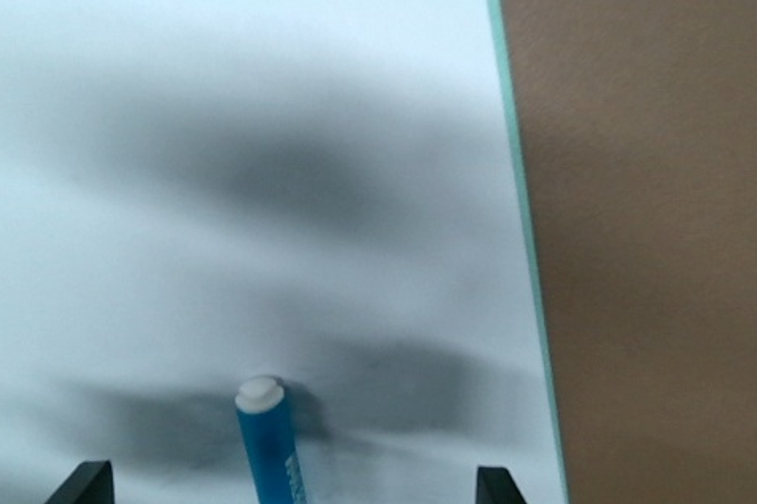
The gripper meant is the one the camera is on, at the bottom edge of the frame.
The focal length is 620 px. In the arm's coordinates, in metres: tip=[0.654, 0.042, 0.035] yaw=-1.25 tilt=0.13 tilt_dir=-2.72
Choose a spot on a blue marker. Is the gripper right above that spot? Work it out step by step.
Blue marker: at (264, 414)
Going straight down, the gripper lands at: (304, 414)
Error right in the image ≈ -0.011 m
Error up in the image ≈ 0.007 m
Image right, in the arm's axes = (cos(yaw), sin(yaw)) = (cos(-1.25), sin(-1.25)) = (0.315, -0.949)
Image up, in the arm's axes = (-sin(yaw), cos(yaw)) = (0.949, 0.315)
Move = error right · image right + error up · image up = -0.011 · (0.315, -0.949) + 0.007 · (0.949, 0.315) = (0.003, 0.013) m
Goal = tip + move = (0.654, 0.042) + (0.003, 0.013) = (0.657, 0.055) m
Distance to move = √(0.003² + 0.013²) = 0.013 m
Lined up (within 0.02 m)? 0.013 < 0.02, so yes
